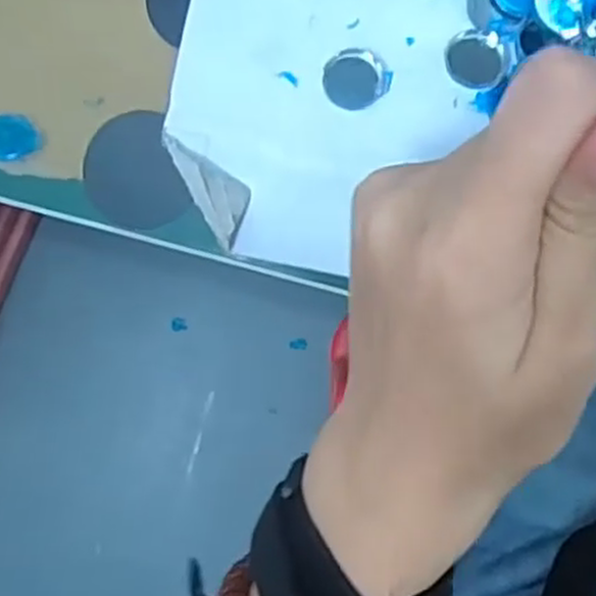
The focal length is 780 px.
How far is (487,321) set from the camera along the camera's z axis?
14.7 cm

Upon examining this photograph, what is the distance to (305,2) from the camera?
0.772 feet

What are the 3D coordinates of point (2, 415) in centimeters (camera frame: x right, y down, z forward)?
(-39.9, 15.3, 107.2)

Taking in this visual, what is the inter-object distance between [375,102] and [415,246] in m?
0.101

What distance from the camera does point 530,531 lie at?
1.355ft

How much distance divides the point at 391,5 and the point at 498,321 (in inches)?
5.20

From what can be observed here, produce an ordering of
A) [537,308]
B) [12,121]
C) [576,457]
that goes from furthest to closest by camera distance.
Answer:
[576,457] → [12,121] → [537,308]

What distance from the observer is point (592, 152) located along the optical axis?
0.434 feet

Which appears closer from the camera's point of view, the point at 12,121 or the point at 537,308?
the point at 537,308

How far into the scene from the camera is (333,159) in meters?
0.239

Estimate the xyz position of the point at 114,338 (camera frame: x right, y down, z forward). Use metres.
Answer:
(-0.249, 0.050, 1.066)

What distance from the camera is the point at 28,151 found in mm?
248

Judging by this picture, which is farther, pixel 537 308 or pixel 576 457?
pixel 576 457

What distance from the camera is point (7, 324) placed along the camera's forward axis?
1012 mm

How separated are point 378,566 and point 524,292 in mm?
89

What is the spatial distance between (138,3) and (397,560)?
0.603ft

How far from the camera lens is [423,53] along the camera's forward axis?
0.775 ft

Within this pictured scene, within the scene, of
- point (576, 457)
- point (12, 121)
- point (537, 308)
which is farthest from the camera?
point (576, 457)

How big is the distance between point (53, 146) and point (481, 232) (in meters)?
0.161

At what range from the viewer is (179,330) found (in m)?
1.030

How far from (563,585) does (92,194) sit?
0.280 metres

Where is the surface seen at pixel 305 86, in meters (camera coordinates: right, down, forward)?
(0.002, -0.066, 0.235)
